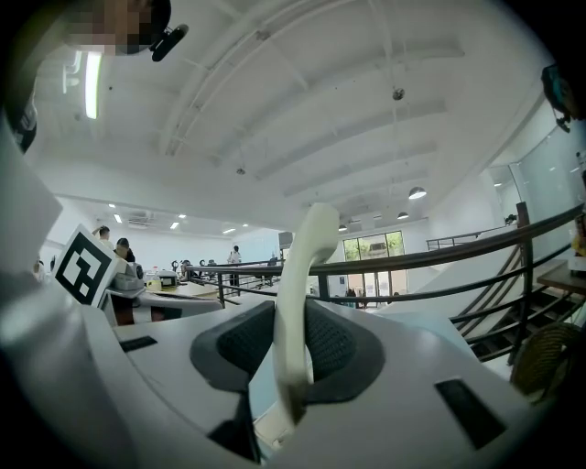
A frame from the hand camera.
For this image, is the point at <385, 174> less than 6 feet away from the camera? (Y/N)
N

For this image, is the point at <398, 243> less than 8 feet away from the camera? (Y/N)
N

For this image, is the point at <219, 179> less than 8 feet away from the camera? (Y/N)
N

For this image, is the point at <375, 180> less than 10 feet away from the camera? (Y/N)
N

For this image, is the point at <347, 174> less than 6 feet away from the camera? (Y/N)
N

For this image, is the point at <218, 208> less than 7 feet away from the camera? (Y/N)
N

What depth does the camera see the point at <218, 164> at, in feet? No need to be exact. Tell me briefly.
Roughly 11 feet from the viewpoint.

